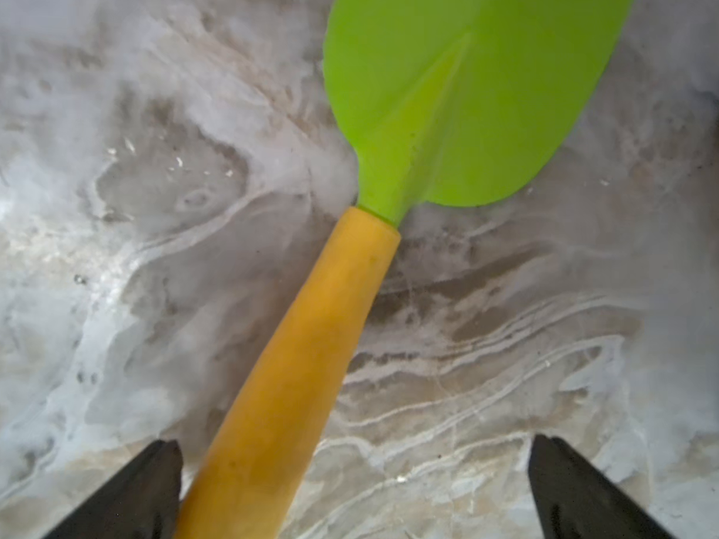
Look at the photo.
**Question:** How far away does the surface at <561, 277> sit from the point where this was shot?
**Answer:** 13.7 centimetres

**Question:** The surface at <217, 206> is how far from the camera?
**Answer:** 10.3 centimetres

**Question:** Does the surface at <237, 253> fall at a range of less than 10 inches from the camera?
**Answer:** Yes

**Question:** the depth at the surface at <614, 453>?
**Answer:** 17.3 centimetres

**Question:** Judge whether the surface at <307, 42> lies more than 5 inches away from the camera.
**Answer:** No

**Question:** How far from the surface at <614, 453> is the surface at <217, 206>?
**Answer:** 18.3 centimetres

